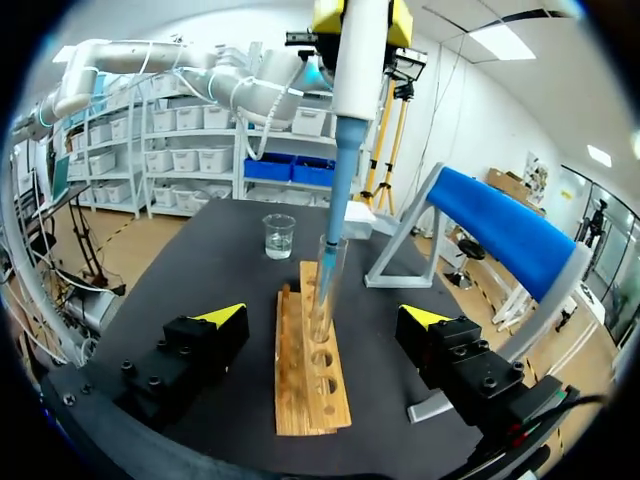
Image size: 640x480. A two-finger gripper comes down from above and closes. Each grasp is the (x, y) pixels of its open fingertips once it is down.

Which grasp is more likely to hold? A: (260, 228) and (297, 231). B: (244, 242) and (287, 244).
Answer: A

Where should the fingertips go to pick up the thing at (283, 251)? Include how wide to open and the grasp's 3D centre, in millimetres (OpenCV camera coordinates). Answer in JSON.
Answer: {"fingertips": [[258, 231], [298, 234]], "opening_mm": 89, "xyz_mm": [-99, -1, 452]}

